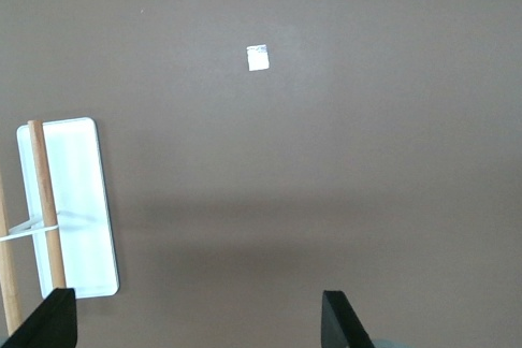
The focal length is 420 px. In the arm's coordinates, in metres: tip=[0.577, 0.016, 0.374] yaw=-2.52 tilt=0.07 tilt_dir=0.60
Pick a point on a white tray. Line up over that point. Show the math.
White tray: pixel (76, 174)
Where the gripper would land: (239, 164)
Offset right in the picture ≈ -0.213 m
Offset up in the picture ≈ -0.011 m
Picture right, in the arm's axes = (cos(yaw), sin(yaw)) = (cos(-2.52), sin(-2.52)) = (-0.813, -0.582)
Picture up, in the arm's axes = (-sin(yaw), cos(yaw)) = (0.582, -0.813)
Move = offset right × picture right + offset up × picture up = -0.213 × (-0.813, -0.582) + (-0.011) × (0.582, -0.813) = (0.167, 0.133) m
Goal = tip + move = (0.577, 0.016) + (0.167, 0.133) = (0.744, 0.149) m
Distance to move = √(0.167² + 0.133²) = 0.213 m
Lined up to begin with (within 0.02 m)? 0.213 ≥ 0.02, so no
